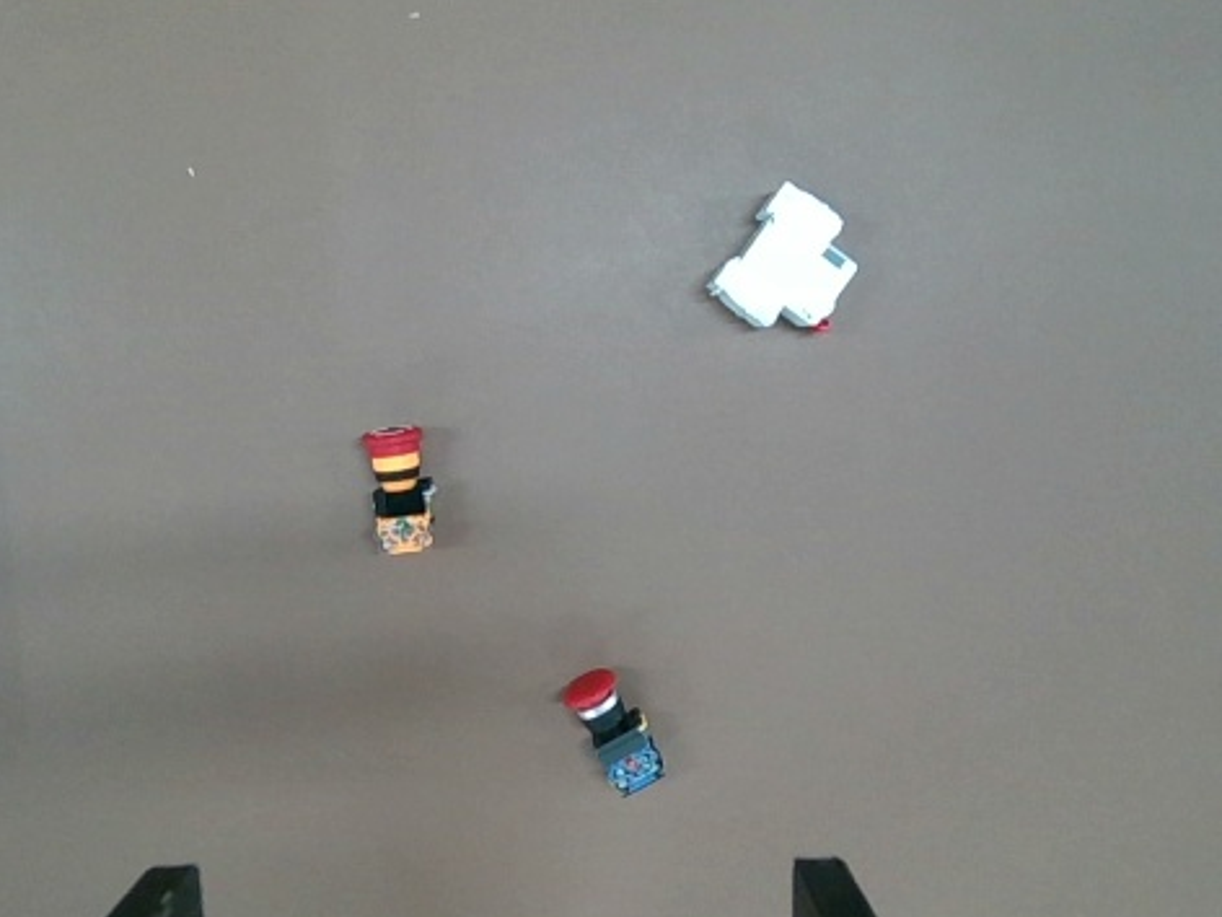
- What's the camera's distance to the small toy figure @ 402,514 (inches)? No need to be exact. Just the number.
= 25
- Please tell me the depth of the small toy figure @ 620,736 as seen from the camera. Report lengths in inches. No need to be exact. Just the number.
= 26
